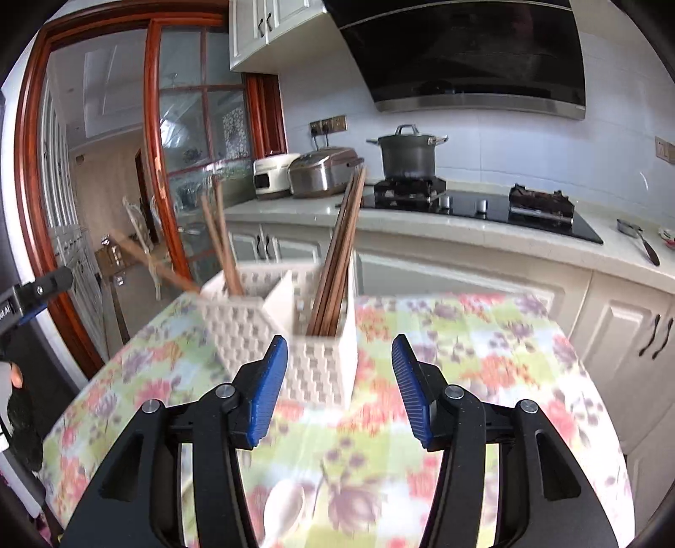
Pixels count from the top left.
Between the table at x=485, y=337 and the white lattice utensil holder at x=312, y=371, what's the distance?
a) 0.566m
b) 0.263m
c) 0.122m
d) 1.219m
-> b)
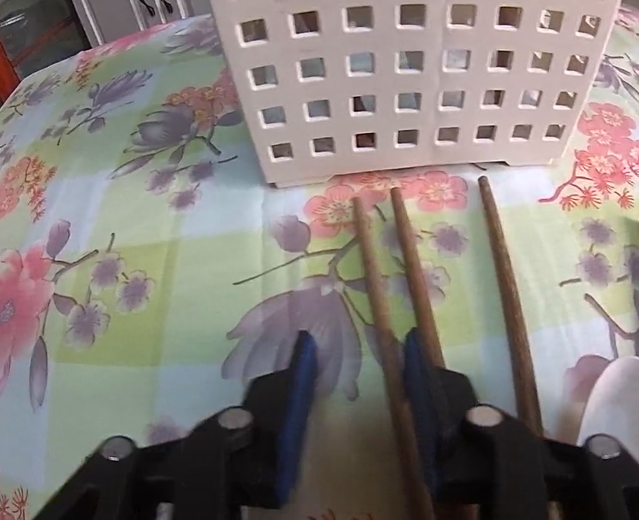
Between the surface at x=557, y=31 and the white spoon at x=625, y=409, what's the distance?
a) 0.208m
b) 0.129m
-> b)
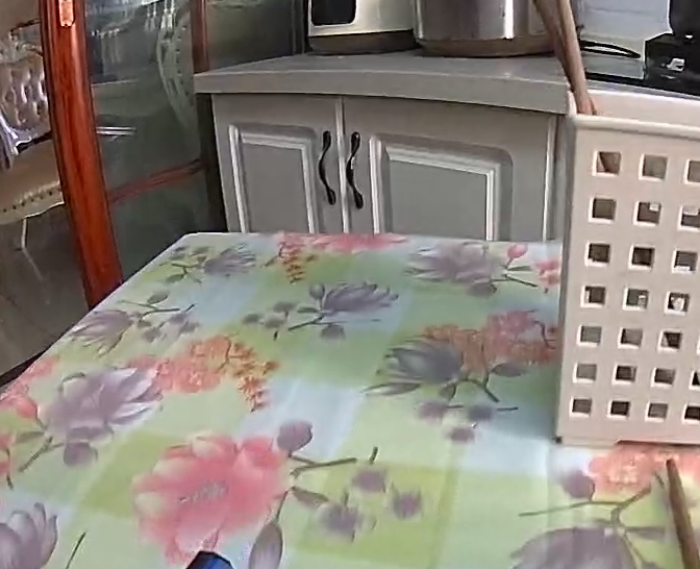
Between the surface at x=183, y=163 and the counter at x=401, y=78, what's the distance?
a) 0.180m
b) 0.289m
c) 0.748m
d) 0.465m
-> c)
